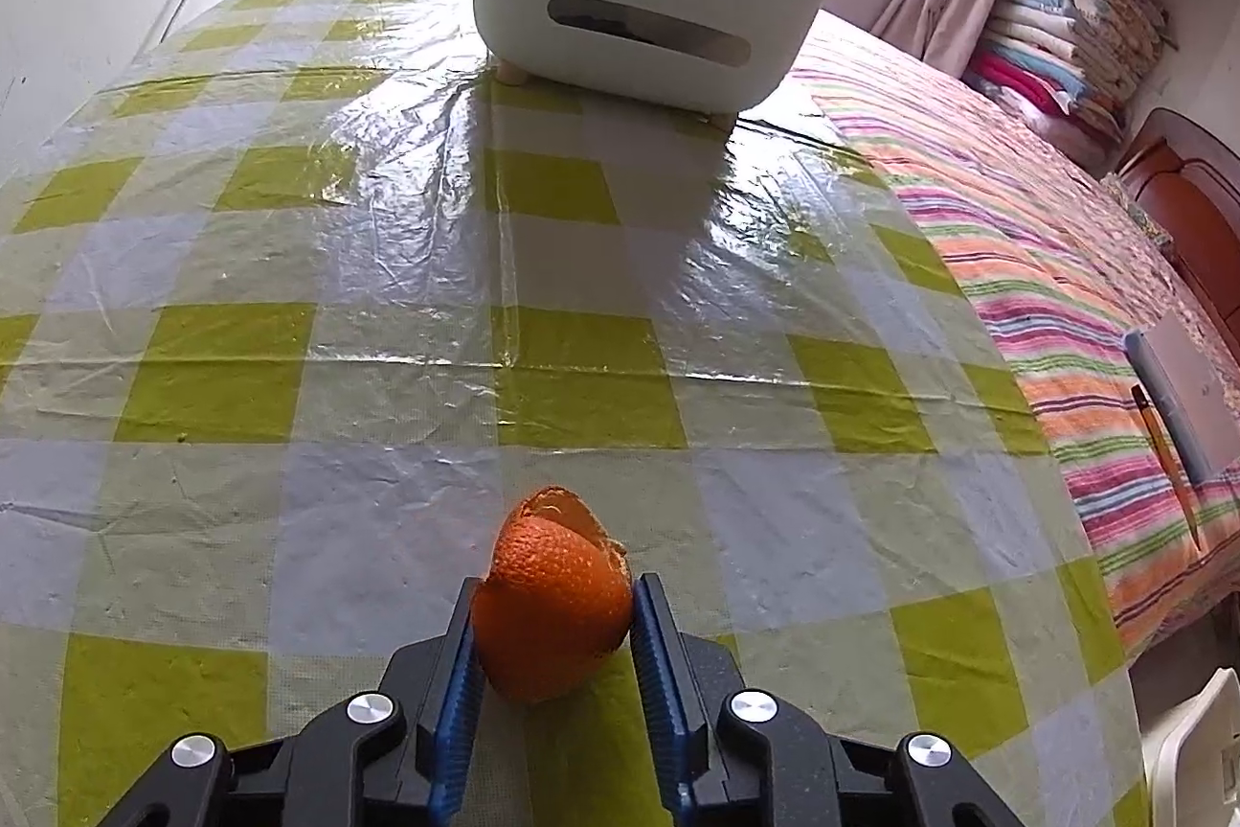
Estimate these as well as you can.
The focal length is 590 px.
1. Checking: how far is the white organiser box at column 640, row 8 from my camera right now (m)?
Around 0.241 meters.
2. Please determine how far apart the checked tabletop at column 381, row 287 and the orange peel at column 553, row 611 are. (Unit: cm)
Estimated: 13.1 centimeters.
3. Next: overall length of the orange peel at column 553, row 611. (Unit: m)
It's about 0.042 meters long.
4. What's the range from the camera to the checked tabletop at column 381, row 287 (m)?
I'd estimate 0.184 meters.
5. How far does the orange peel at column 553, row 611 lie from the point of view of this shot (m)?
Looks like 0.101 meters.
